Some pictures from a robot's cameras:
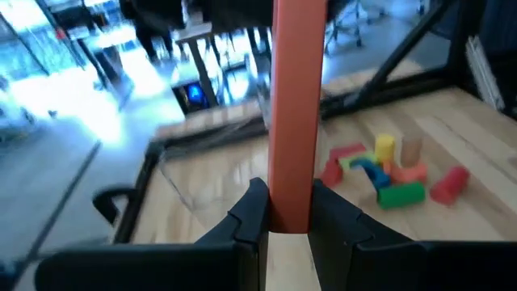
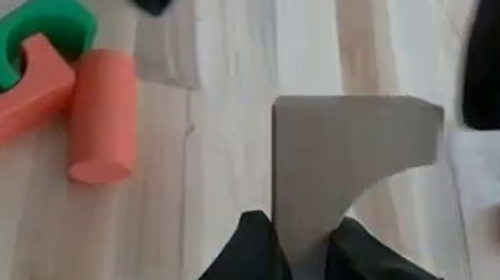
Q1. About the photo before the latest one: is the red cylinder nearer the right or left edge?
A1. Right

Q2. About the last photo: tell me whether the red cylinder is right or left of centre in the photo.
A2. Left

